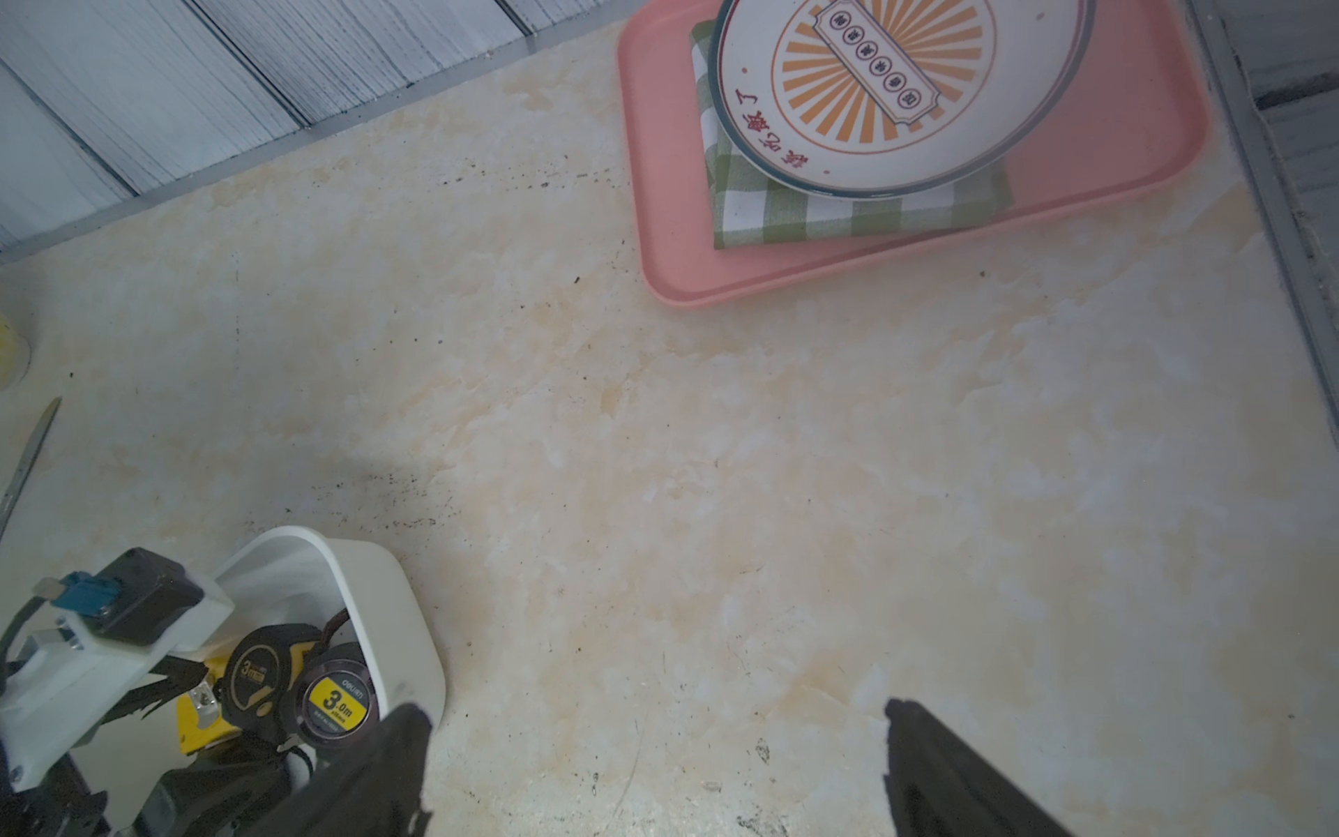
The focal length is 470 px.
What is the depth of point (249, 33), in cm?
37.3
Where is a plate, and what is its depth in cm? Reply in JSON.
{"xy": [872, 97], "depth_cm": 25.8}
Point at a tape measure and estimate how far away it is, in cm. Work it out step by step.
Pixel: (267, 658)
Endpoints: (229, 659), (293, 684)
Span in pixels = √((293 - 229)² + (684 - 659)²) = 69 px
Real span ≈ 4.4 cm
Distance = focal length · real span / span in pixels = 470 · 4.4 / 69 = 30.0 cm
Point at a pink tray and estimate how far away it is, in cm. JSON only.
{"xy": [1123, 134], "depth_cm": 25.2}
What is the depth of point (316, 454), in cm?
37.1
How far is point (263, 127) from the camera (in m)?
0.442
